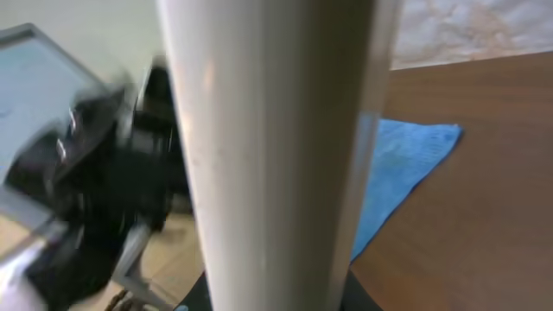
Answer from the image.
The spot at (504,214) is 0 mm above the table.
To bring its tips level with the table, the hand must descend 290 mm.
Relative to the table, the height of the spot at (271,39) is 341 mm.
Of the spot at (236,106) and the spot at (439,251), the spot at (236,106) is higher.
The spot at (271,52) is 340 mm above the table.
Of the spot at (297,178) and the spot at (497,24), the spot at (497,24) is lower.
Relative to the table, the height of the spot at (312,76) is 333 mm.
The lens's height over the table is 343 mm.
